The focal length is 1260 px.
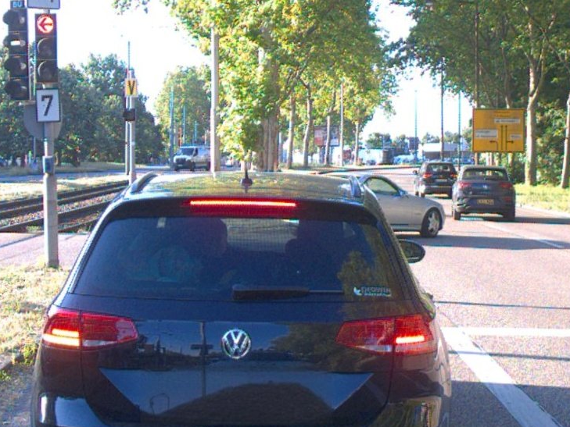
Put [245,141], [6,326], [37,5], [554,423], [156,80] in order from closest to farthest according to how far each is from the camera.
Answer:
[554,423] < [6,326] < [37,5] < [156,80] < [245,141]

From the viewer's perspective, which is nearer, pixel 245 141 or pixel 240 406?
pixel 240 406

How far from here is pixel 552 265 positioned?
772 inches

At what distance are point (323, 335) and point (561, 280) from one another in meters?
12.6

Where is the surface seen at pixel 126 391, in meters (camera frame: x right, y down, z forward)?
(-0.59, 0.63, 4.75)

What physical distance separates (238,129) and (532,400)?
32.9m

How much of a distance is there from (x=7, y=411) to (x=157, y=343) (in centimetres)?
337

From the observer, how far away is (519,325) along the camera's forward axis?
12029 millimetres

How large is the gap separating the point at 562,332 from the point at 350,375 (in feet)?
23.4

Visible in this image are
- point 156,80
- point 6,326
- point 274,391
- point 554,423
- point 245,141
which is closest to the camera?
point 274,391

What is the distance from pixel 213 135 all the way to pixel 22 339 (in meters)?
32.9

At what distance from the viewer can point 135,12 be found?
63.2 m

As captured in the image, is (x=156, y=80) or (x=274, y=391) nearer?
(x=274, y=391)

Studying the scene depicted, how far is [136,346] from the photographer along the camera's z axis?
480cm

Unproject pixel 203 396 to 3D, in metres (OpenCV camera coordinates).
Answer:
(-0.30, 0.65, 4.75)

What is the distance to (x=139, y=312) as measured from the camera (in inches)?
195

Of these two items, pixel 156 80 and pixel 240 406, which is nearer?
pixel 240 406

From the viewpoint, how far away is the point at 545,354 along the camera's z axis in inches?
407

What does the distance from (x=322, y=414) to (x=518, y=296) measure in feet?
34.0

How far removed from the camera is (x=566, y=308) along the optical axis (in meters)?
13.5

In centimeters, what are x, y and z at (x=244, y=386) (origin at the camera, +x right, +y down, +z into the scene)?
(-15, 62, 476)

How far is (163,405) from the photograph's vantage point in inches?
185

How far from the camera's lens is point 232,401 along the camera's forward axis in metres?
4.74
